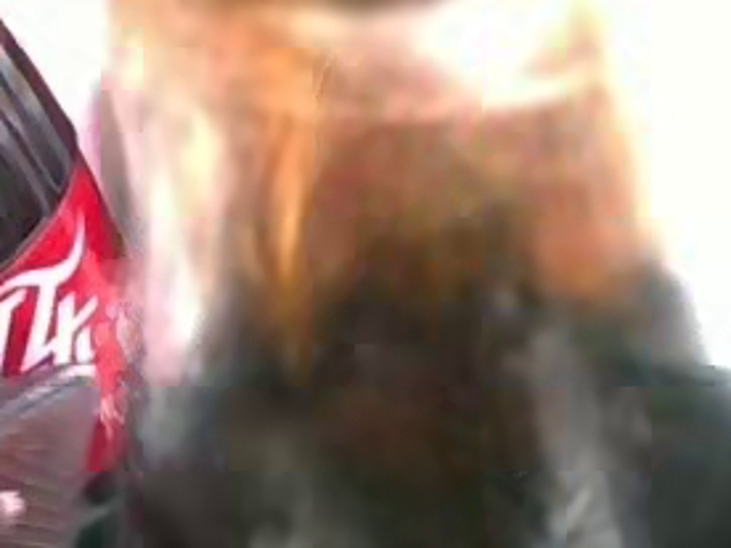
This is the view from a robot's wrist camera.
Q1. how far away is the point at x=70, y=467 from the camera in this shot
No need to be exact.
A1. around 0.08 m

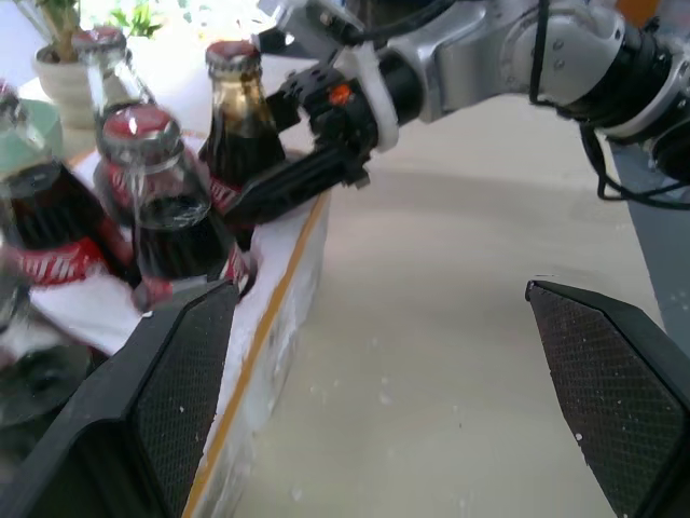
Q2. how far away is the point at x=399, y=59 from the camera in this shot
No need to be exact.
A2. around 0.24 m

